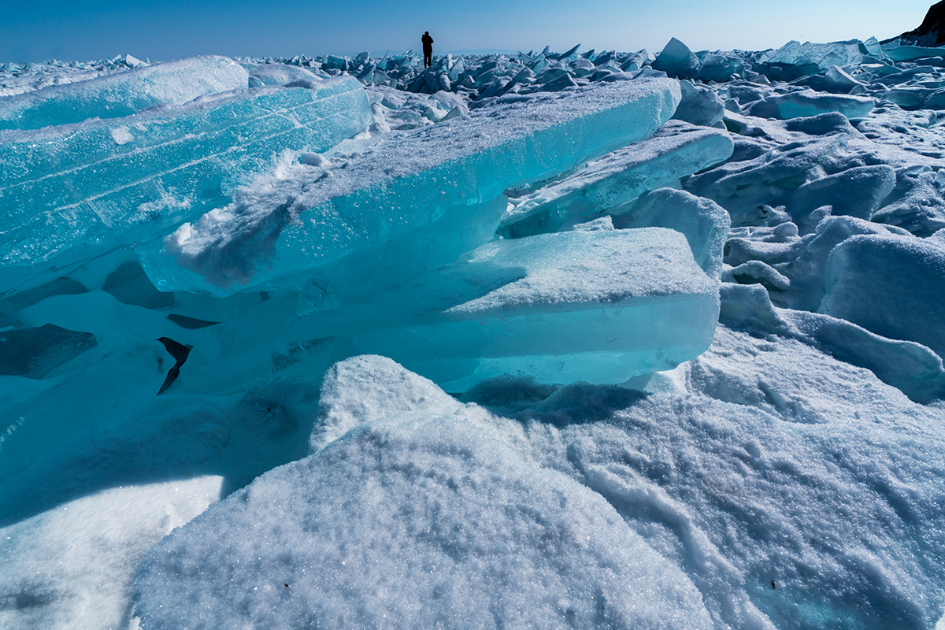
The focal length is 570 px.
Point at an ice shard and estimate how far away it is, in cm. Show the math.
Location: (406, 192)
Endpoints: (157, 283), (679, 94)
Apparent span = sqrt((679 - 157)^2 + (283 - 94)^2) = 555 px
Physical span ≈ 170.0 cm
Depth = focal length * physical span / apparent span = 570 * 170.0 / 555 = 174.6 cm
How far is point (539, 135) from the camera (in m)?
1.76
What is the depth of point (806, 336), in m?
1.88
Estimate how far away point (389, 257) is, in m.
1.92
